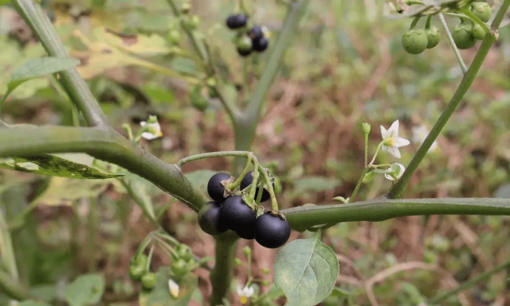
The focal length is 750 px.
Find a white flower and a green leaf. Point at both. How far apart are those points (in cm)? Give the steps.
White flower: pixel (393, 139), depth ≈ 20.4 cm
Green leaf: pixel (164, 291), depth ≈ 22.2 cm
Offset in the image plane ≈ 7.8 cm
Depth offset = 22.2 - 20.4 = 1.8 cm
Total distance = √(offset in the image plane² + depth offset²) = √(7.8² + 1.8²) = 8.0 cm
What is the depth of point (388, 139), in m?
0.203
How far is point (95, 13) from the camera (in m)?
0.317
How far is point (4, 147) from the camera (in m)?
0.137
